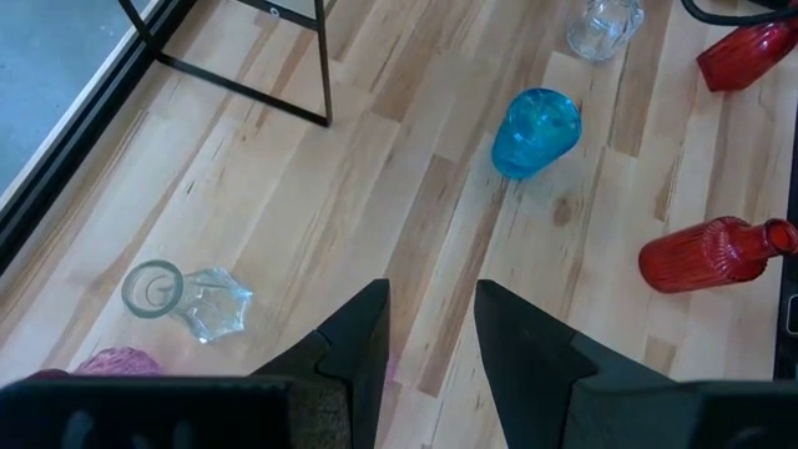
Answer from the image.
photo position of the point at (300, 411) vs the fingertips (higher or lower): Lower
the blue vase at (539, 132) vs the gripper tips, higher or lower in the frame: Higher
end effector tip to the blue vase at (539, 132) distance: 29.8 cm
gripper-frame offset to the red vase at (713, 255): Right 25.6 cm / down 8.3 cm / forward 21.8 cm
